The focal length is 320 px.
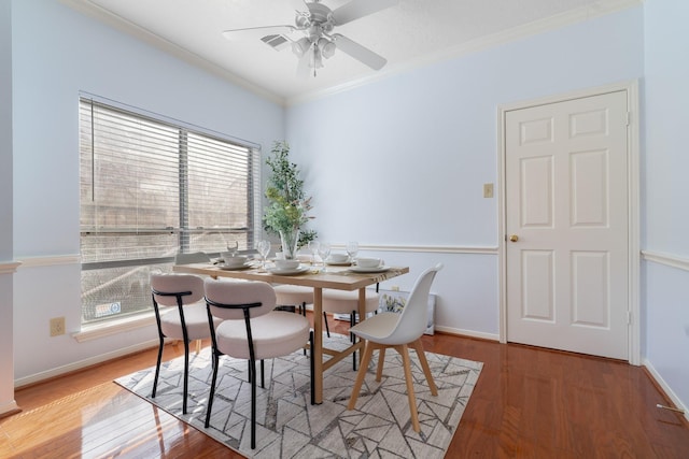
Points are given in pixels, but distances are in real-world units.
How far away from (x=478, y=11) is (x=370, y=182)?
1730mm

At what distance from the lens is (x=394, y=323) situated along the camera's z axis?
1.81m

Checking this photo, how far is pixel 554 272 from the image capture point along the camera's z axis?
8.36ft

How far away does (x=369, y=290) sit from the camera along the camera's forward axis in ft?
8.51

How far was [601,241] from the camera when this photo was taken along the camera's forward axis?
238 cm

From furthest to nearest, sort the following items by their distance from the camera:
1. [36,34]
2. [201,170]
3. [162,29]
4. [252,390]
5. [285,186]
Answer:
[285,186] → [201,170] → [162,29] → [36,34] → [252,390]

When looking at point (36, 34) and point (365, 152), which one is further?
point (365, 152)

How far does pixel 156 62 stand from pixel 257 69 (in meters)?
0.95

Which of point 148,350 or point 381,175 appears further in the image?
point 381,175

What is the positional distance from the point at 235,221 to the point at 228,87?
145 centimetres

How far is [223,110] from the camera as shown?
3.35 meters

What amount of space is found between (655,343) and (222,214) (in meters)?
3.74

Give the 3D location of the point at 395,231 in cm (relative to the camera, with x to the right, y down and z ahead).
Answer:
(54, 2, 331)

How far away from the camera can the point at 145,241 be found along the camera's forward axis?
2725 millimetres

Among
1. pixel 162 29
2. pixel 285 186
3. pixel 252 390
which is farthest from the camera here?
pixel 285 186

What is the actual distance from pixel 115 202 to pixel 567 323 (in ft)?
12.3

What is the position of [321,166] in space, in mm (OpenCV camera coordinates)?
(-282, -775, 3846)

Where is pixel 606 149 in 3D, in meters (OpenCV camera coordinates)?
(1.97, -0.60, 2.37)

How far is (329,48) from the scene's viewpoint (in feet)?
7.28

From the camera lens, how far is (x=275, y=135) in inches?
158

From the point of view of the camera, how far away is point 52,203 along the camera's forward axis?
2.15m

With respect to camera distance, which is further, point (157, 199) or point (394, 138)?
point (394, 138)

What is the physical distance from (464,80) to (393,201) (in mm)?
1307
